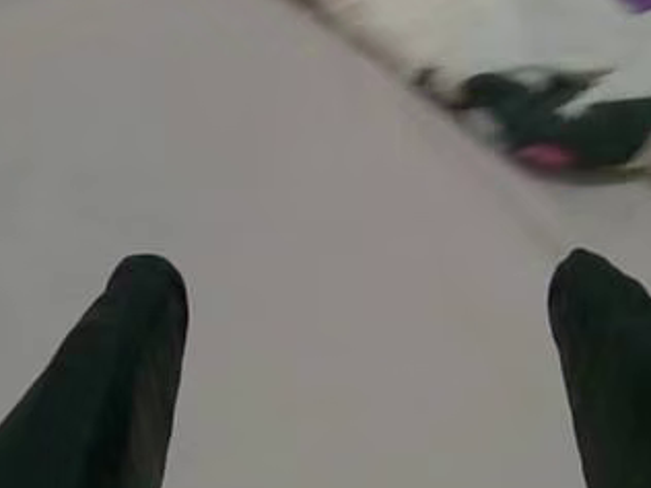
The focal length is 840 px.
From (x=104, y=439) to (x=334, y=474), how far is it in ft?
1.399

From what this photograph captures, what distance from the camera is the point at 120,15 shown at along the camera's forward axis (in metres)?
0.812

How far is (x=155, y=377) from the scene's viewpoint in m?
0.088

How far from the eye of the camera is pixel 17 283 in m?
0.581

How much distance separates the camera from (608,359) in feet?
0.300

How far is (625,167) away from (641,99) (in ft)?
0.178

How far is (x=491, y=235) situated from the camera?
60.3 cm

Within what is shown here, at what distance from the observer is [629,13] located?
2.365ft

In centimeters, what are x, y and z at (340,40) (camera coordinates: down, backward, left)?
(-19.1, -77.6, -1.4)

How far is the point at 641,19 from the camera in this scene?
0.716 metres

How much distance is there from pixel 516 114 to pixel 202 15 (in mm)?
346

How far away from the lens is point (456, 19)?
70.1 cm

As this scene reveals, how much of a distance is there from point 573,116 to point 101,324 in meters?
0.563

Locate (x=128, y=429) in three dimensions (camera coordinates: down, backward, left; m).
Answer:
(0.016, -0.077, 0.018)

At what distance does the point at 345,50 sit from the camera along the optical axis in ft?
2.512

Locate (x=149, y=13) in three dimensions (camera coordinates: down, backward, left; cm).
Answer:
(-22.9, -81.4, 17.5)
